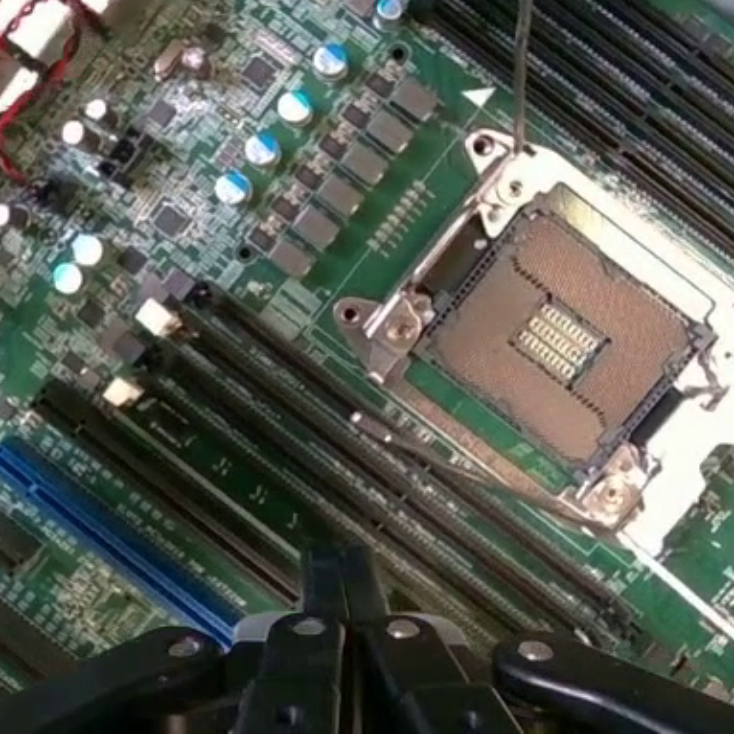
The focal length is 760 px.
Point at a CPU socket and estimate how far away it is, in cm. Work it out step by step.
Position in the image: (566, 334)
Opposite edges: (506, 421), (662, 224)
Size in the image = sqrt((662 - 506)^2 + (421 - 224)^2) = 251 px
Physical size ≈ 6.6 cm
Depth = focal length * physical size / size in the image = 760 * 6.6 / 251 = 20.0 cm
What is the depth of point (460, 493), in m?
0.198
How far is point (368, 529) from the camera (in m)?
0.202
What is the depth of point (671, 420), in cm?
19.3
